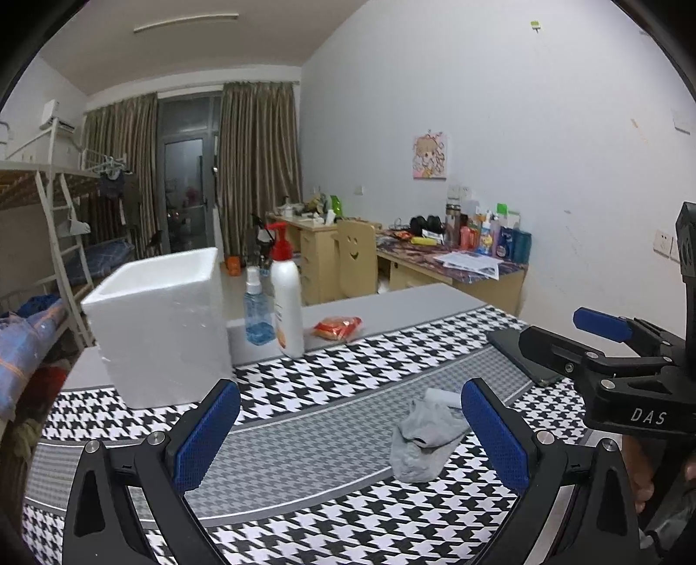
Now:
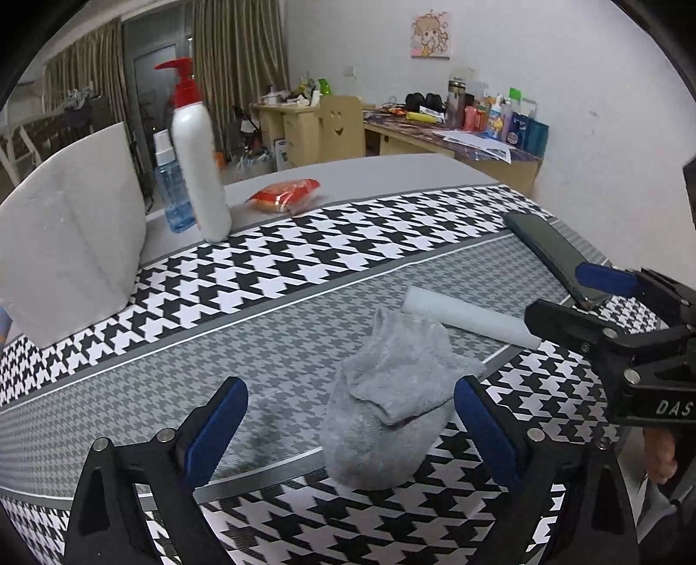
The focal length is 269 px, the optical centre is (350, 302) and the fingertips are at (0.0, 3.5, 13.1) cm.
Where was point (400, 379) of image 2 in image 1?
[428, 429]
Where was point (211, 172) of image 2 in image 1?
[297, 311]
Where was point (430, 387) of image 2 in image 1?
[444, 433]
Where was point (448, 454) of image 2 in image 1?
[455, 466]
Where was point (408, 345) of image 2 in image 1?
[430, 415]
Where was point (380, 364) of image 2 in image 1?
[418, 423]
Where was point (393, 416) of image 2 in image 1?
[426, 444]
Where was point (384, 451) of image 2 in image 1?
[423, 462]
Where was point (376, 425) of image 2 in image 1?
[419, 450]
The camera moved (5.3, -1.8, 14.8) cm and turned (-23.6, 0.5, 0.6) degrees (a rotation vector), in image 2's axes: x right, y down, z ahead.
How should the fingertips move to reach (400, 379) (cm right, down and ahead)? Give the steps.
Same point in image 1: (428, 429)
Lens distortion: too large to triangulate
Estimated depth ≈ 12.9 cm
Right of the camera = (x - centre x) * depth / focal length = (400 - 350) * 12.9 / 269 = 2.4 cm
Down from the camera = (y - centre y) * depth / focal length = (379 - 302) * 12.9 / 269 = 3.7 cm
Offset = (right, down, depth) - fingertips = (2.4, 3.7, 12.9) - (0.0, 3.5, 13.1) = (2.4, 0.2, -0.2) cm
Would the fingertips close on that exact spot? maybe
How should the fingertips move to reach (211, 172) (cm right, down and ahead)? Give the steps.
Same point in image 1: (297, 311)
Lens distortion: too large to triangulate
Estimated depth ≈ 20.8 cm
Right of the camera ≈ -13.2 cm
Down from the camera ≈ -12.4 cm
Offset = (right, down, depth) - fingertips = (-13.2, -12.4, 20.8) - (0.0, 3.5, 13.1) = (-13.2, -15.9, 7.7) cm
Would the fingertips close on that exact spot? no
